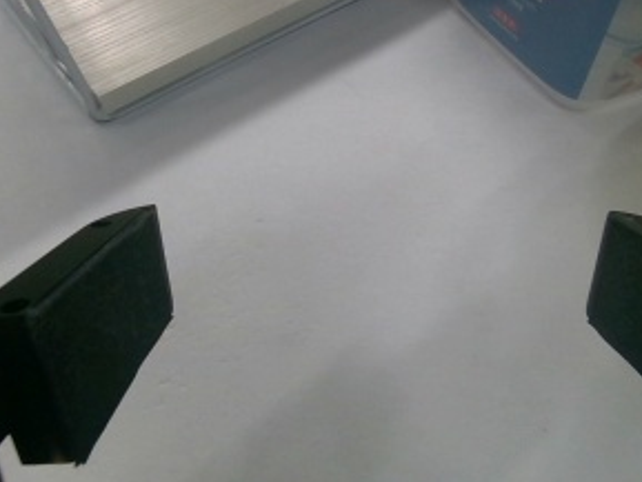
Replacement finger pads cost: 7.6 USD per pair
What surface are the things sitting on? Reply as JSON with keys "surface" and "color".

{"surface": "flat tabletop-like surface", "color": "white"}

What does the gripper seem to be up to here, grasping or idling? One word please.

Idling

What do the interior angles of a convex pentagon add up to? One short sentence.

They add up to 540 degrees.

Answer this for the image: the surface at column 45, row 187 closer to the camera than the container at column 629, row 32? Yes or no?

no

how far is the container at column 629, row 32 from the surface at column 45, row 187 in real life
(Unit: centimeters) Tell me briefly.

Around 23.1 centimeters.

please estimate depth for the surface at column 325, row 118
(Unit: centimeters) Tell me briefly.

Maybe 21.3 centimeters.

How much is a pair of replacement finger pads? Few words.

7.6 USD per pair

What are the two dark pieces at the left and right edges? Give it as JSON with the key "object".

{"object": "gripper fingers"}

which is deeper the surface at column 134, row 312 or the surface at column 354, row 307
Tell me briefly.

The surface at column 354, row 307 is further away.

